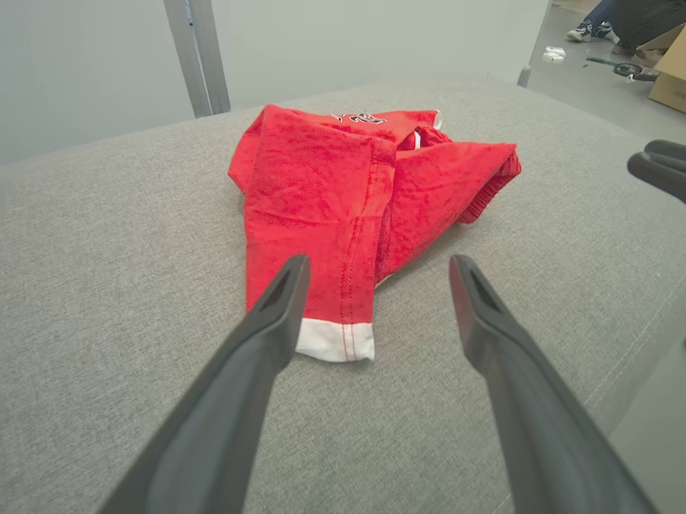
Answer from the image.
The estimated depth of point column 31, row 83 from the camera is 21.1 inches.
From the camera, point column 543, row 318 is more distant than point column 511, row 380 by 7.0 inches.
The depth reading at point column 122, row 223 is 10.7 inches.
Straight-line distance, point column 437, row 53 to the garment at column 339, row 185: 36.4 inches.
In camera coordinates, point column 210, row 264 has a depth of 9.7 inches.
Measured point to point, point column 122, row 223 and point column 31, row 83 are 18.6 inches apart.
